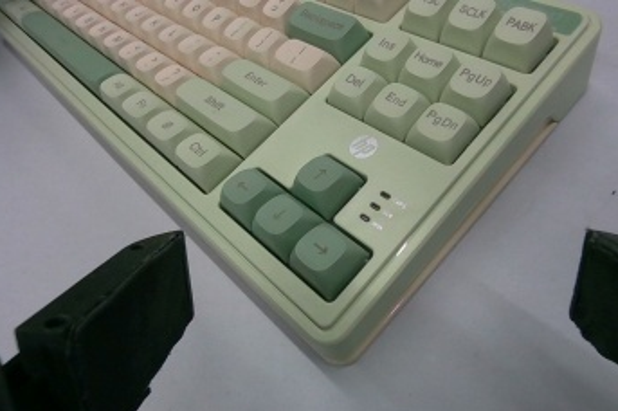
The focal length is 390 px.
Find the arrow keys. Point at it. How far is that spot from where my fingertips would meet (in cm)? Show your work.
Where the fingertips would meet: pixel (374, 238), depth: about 11.2 cm
Arrow keys: pixel (294, 220), depth: about 11.9 cm
Ahead = object depth - fingertip depth = 11.9 - 11.2 = 0.7 cm
Right of the fingertips: about -2.4 cm
Down from the fingertips: about -0.5 cm
Total distance = sqrt(ahead^2 + right^2 + down^2) = sqrt(0.7^2 + (-2.4)^2 + (-0.5)^2) = 2.5 cm
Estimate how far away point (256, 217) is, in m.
0.123
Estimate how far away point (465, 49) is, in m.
0.145
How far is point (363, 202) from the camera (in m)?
0.124
